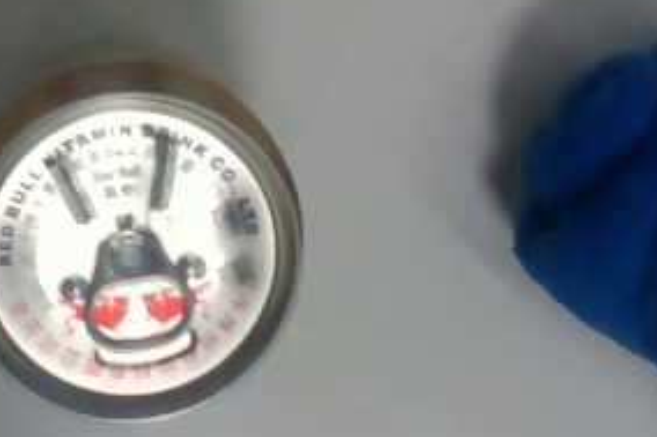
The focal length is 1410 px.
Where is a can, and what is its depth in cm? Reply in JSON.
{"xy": [128, 236], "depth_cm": 24.2}
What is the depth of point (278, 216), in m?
0.24
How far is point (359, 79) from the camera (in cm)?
32.7
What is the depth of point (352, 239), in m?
0.34
